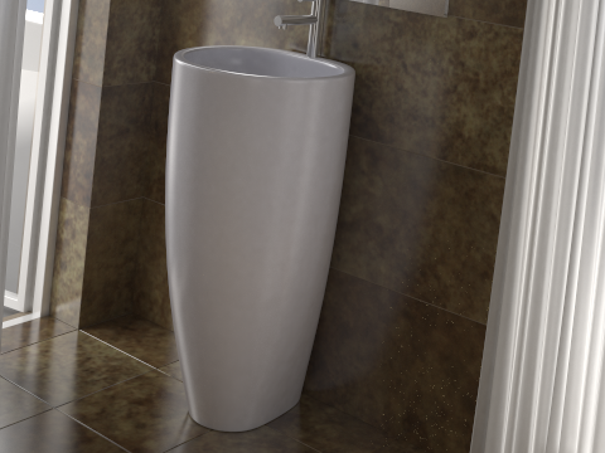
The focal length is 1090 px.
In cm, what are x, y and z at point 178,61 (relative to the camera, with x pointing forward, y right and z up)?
(268, -30, 39)

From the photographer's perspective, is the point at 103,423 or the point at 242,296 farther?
the point at 103,423

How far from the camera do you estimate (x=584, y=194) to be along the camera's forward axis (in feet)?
8.11

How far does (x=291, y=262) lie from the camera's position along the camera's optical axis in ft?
8.99

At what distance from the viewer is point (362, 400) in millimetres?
3038

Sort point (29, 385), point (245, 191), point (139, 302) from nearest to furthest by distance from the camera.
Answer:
point (245, 191), point (29, 385), point (139, 302)

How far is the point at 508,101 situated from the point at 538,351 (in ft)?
1.84

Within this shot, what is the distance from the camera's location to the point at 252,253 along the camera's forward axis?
2696mm

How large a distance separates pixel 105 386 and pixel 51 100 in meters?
0.84

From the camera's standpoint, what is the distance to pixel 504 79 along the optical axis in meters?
2.58

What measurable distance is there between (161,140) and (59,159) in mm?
301

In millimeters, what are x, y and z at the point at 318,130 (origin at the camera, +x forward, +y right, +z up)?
(2642, 36, 224)

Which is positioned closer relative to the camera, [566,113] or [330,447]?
[566,113]

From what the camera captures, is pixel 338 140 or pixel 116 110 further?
pixel 116 110

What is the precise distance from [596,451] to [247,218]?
0.92 meters

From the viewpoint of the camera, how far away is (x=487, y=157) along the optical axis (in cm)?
265

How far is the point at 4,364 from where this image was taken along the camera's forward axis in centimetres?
319

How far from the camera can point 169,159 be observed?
2.76 meters

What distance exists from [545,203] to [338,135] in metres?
0.53

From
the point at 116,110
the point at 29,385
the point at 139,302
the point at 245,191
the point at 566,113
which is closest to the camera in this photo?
the point at 566,113

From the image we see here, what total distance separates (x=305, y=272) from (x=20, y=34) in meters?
0.98

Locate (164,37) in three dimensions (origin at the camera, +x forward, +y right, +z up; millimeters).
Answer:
(3310, -422, 560)

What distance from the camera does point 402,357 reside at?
2.93 m
